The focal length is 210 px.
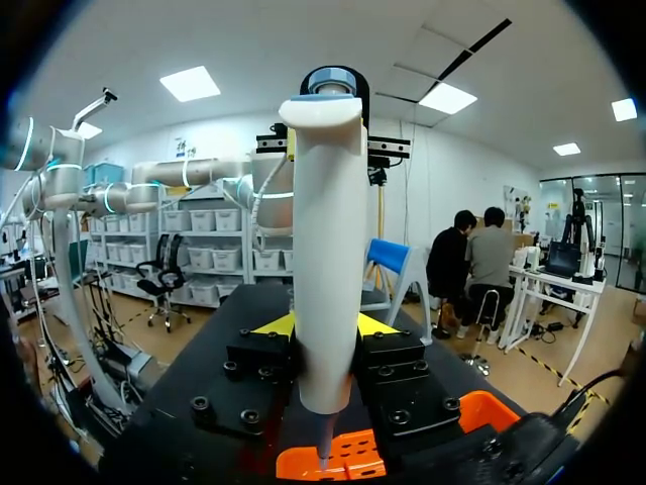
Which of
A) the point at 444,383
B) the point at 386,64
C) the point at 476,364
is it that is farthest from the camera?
the point at 386,64

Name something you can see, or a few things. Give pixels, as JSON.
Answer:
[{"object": "white pipette", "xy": [328, 244]}]

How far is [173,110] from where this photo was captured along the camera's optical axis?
1972 mm

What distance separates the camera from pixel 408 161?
281.7 centimetres

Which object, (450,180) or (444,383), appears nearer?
(444,383)

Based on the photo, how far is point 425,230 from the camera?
2926 millimetres

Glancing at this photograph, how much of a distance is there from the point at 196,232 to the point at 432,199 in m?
3.211

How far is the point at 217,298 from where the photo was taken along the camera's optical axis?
2.165 m

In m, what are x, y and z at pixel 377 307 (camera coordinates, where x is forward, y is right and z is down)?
(0.747, 0.184, 0.263)

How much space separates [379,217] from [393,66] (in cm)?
170.1

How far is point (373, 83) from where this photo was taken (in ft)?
6.171

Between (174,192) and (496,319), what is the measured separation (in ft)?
10.797

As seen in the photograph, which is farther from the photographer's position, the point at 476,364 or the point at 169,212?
the point at 169,212

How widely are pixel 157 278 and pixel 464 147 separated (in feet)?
15.282

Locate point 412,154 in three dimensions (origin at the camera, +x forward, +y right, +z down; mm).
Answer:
(2831, 1263, -1229)

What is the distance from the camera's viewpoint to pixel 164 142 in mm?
2354

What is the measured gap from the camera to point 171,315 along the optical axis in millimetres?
1860

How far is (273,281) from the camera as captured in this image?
2.333 m
